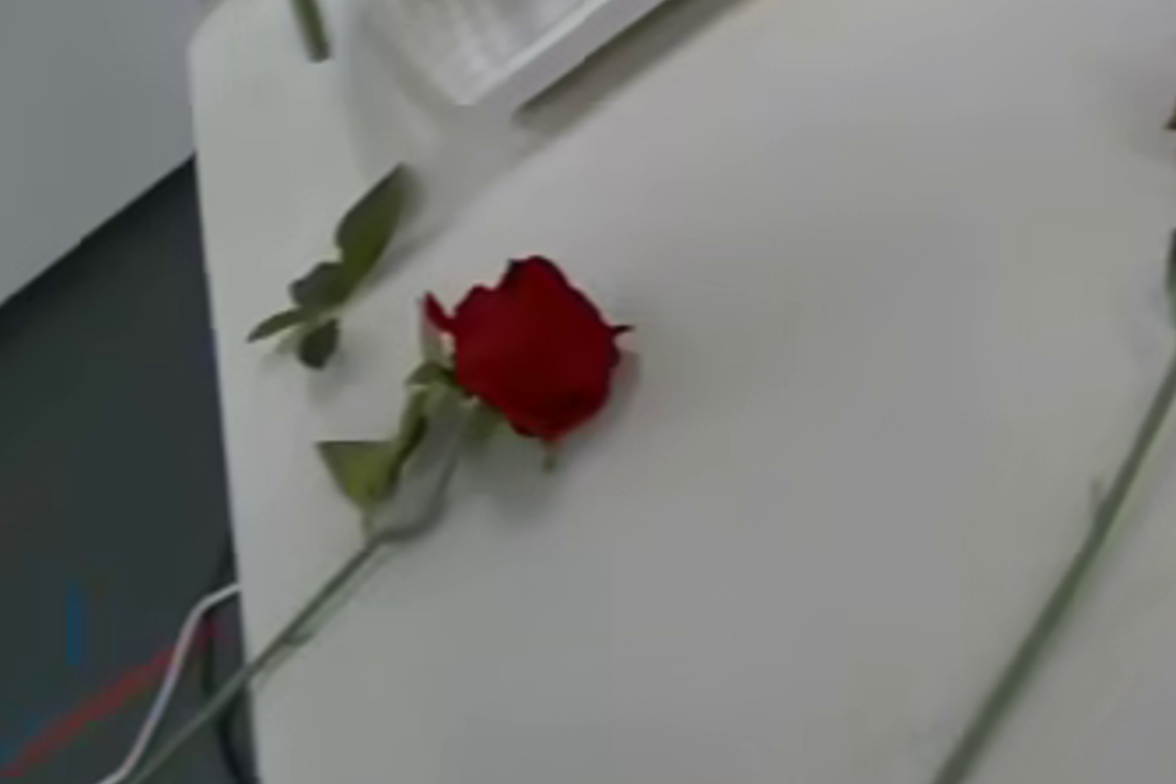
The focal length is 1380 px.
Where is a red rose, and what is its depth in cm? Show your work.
Location: (537, 348)
Endpoints: (474, 292), (596, 414)
Size in pixels = √((596 - 474)² + (414 - 292)²) = 173 px
Real size ≈ 7.3 cm
Distance from the camera = focal length × real size / size in pixels = 1380 × 7.3 / 173 = 58.2 cm
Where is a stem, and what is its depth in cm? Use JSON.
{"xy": [992, 715], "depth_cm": 41.9}
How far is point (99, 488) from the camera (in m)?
2.27
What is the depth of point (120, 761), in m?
1.83
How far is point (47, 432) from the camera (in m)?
2.47
